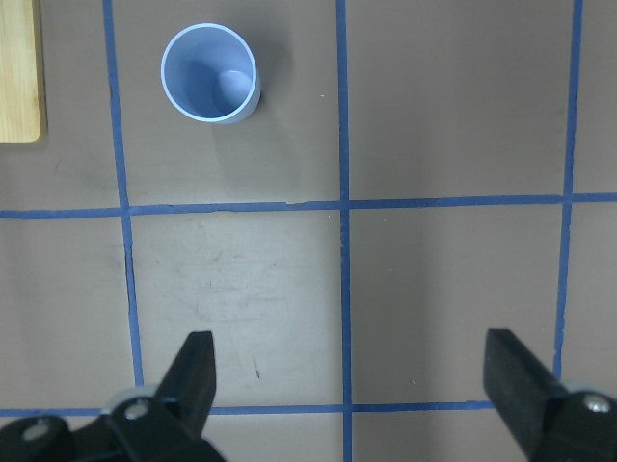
[request] Please estimate the fingertips' distance from the cup.
A) 18.7 centimeters
B) 26.4 centimeters
C) 13.3 centimeters
D) 37.2 centimeters
[reply] D) 37.2 centimeters
